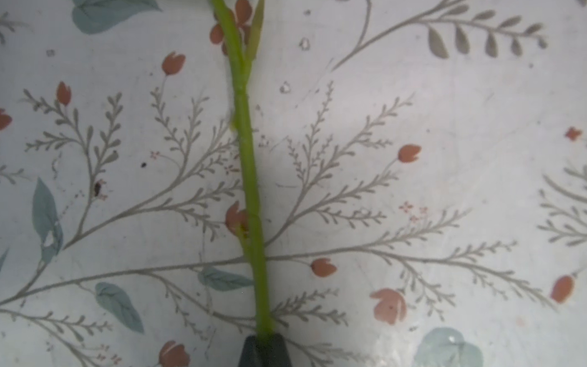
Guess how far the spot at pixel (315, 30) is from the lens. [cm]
9.4 centimeters
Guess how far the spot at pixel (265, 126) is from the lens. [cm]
9.4 centimeters
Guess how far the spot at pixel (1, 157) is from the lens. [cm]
9.2 centimeters
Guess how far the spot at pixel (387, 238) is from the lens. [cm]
9.6 centimeters
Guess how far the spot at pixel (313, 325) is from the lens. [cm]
9.6 centimeters
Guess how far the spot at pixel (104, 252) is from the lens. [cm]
9.4 centimeters
